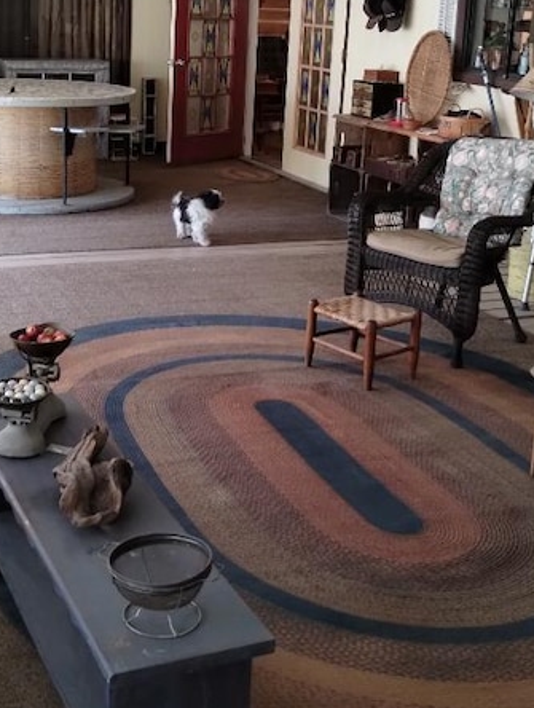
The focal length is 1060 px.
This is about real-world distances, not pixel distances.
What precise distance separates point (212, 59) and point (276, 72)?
144 cm

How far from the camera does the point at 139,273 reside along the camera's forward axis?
19.0 ft

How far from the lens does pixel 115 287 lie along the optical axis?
5.51m

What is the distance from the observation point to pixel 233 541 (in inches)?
126

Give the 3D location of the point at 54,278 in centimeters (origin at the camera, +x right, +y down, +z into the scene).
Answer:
(-113, -40, 561)

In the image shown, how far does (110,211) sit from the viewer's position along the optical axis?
7255mm

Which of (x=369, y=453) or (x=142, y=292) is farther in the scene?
(x=142, y=292)

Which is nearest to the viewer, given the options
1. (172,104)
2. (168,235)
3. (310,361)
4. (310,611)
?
(310,611)

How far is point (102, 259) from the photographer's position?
6060mm

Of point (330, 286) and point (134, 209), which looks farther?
point (134, 209)

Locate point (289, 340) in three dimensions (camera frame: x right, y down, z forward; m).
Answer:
(0.10, -0.07, 4.93)

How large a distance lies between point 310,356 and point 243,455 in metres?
0.95

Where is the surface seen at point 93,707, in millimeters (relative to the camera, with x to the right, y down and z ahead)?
(-362, 726, 2265)

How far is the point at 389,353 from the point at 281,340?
0.62 m

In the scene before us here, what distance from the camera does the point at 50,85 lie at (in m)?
7.78

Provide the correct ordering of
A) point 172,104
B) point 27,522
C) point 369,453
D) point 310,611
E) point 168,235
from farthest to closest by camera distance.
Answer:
point 172,104, point 168,235, point 369,453, point 310,611, point 27,522

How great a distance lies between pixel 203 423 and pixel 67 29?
620cm

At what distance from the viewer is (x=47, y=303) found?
519cm

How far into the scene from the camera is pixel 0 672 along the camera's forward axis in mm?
2576

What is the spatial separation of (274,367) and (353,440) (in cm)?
74

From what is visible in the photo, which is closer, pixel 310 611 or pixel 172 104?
pixel 310 611

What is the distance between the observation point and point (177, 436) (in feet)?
12.7

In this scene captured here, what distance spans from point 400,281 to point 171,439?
1.74 metres
